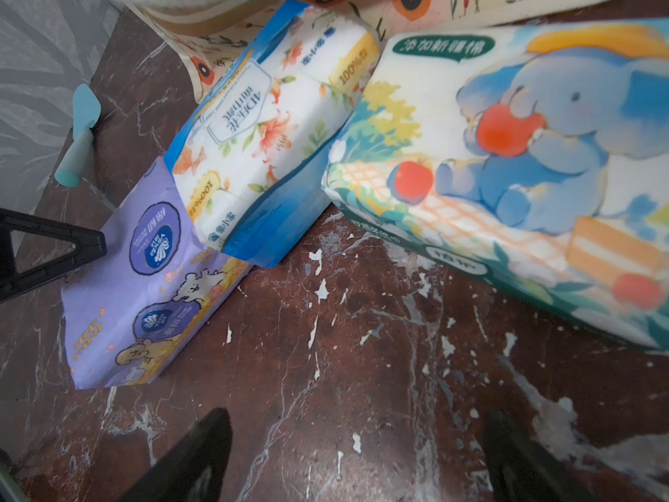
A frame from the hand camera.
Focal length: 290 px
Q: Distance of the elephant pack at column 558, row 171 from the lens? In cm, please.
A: 8.7cm
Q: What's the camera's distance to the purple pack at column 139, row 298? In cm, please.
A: 19.1cm
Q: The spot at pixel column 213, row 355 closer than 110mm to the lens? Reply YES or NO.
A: NO
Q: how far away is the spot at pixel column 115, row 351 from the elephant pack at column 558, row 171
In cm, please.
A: 25.2cm
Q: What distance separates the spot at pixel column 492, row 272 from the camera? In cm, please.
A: 10.8cm
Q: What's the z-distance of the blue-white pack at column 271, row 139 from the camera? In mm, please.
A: 151mm
